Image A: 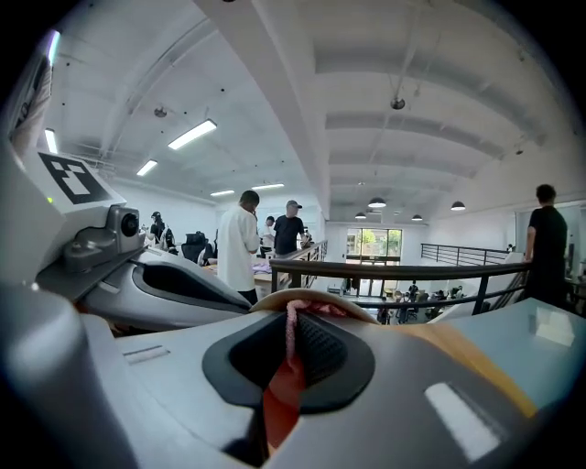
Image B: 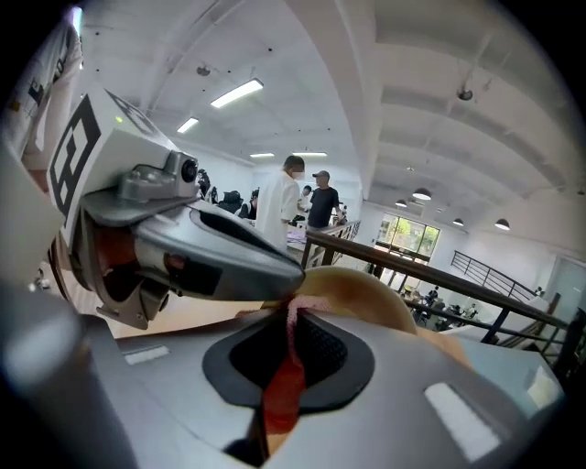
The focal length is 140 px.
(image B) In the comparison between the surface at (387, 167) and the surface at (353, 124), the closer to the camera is the surface at (353, 124).
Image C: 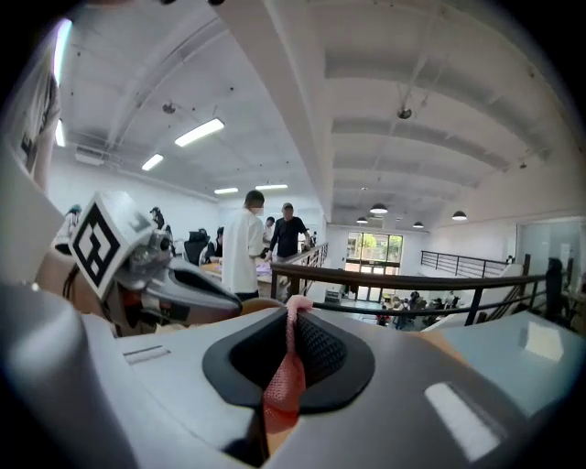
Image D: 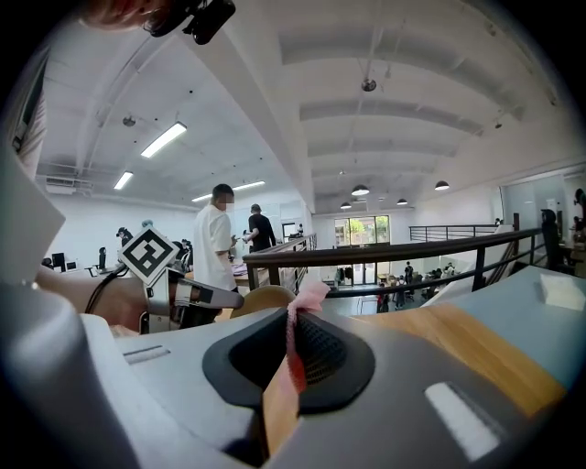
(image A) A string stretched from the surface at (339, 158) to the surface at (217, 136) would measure 3.7 m.
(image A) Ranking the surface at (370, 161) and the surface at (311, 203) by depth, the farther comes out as the surface at (311, 203).
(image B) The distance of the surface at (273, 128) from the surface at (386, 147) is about 4.0 m.
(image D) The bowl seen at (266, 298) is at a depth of 0.2 m.
